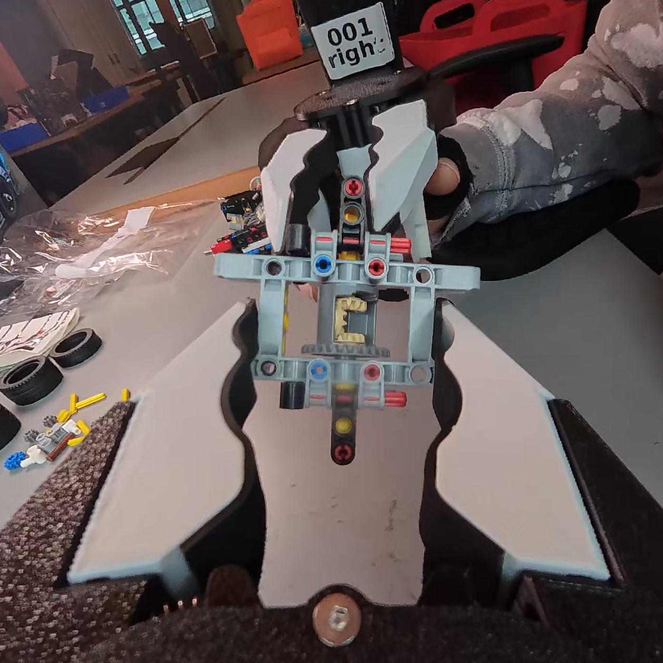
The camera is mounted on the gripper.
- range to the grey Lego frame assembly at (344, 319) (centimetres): 14
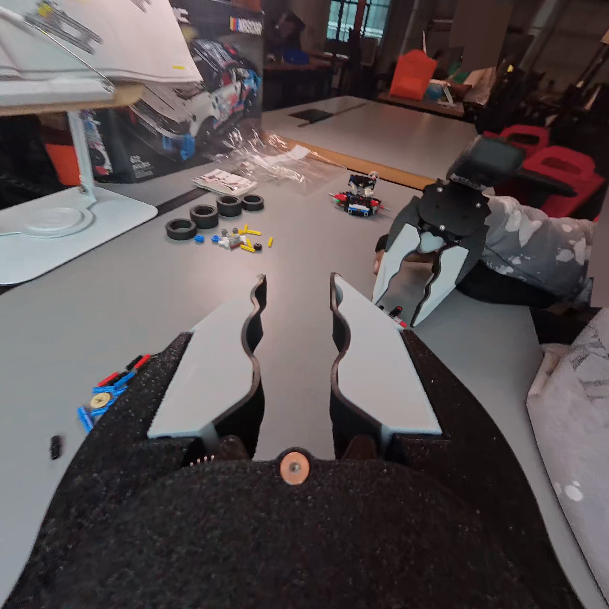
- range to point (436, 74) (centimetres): 327
